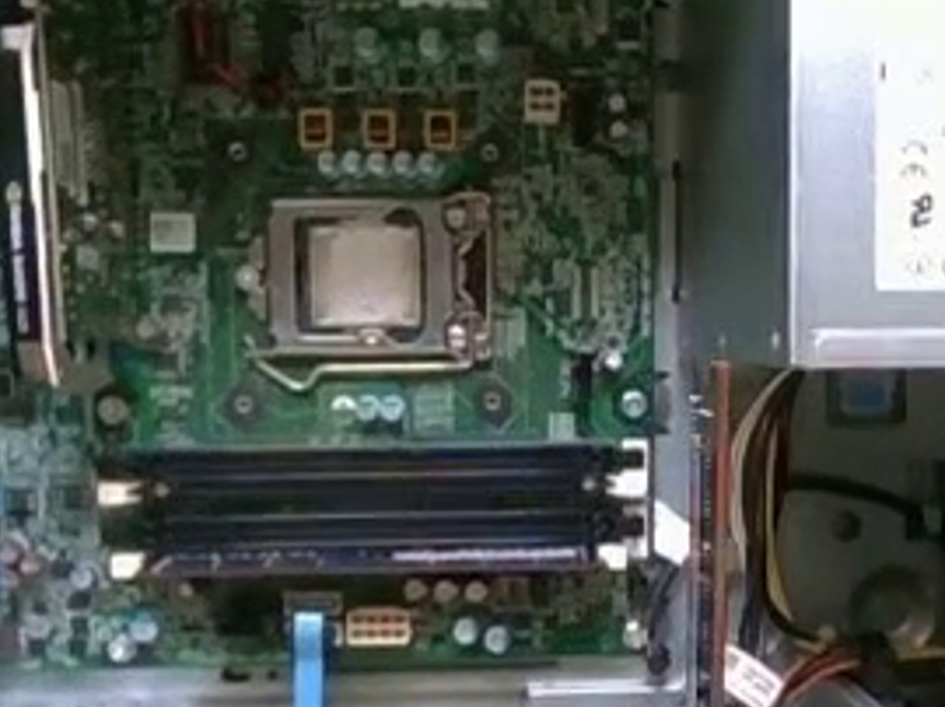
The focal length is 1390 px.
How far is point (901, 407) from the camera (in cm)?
44.8
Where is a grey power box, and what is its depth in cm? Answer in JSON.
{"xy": [929, 78], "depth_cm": 28.6}
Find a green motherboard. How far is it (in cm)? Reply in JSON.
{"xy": [355, 134], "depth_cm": 41.3}
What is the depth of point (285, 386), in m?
0.418
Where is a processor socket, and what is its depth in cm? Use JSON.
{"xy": [362, 281], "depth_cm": 41.3}
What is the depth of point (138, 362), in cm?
41.4
